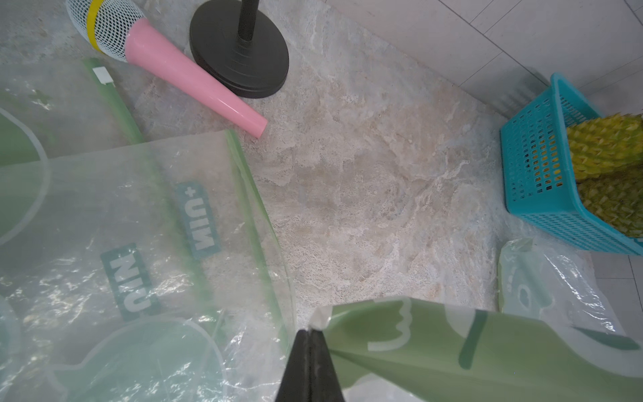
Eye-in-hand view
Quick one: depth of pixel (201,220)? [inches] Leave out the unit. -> 8.4
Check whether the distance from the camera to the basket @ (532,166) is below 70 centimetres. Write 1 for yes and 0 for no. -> 1
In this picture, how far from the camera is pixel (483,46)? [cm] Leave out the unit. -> 40.6
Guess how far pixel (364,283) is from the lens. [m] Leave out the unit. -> 0.273
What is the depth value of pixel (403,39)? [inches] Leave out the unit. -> 16.1
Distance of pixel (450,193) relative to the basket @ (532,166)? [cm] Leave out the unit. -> 16.7
